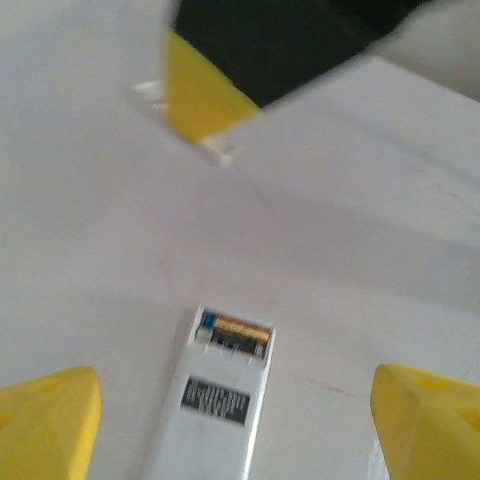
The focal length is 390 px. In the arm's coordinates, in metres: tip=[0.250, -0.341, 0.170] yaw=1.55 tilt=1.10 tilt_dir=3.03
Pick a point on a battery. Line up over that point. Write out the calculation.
Battery: pixel (205, 435)
Going straight down, the gripper lands at: (190, 464)
Gap right in the picture ≈ 0.007 m
Gap up in the picture ≈ 0.013 m
Picture right, in the arm's axes = (cos(yaw), sin(yaw)) = (cos(1.55), sin(1.55)) = (0.021, 1.000)
Picture up, in the arm's axes = (-sin(yaw), cos(yaw)) = (-1.000, 0.021)
Move = gap right * picture right + gap up * picture up = 0.007 * (0.021, 1.000) + 0.013 * (-1.000, 0.021) = (-0.013, 0.007) m
Goal = tip + move = (0.250, -0.341) + (-0.013, 0.007) = (0.237, -0.334) m
Distance to move = sqrt((-0.013)^2 + 0.007^2) = 0.015 m
Lined up to begin with (within 0.02 m)? 0.015 < 0.02, so yes
